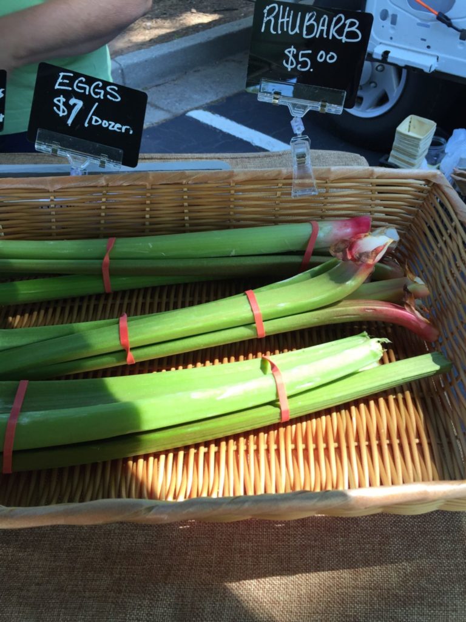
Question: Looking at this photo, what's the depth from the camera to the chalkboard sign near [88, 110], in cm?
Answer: 67

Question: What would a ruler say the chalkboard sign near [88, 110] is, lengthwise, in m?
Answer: 0.09

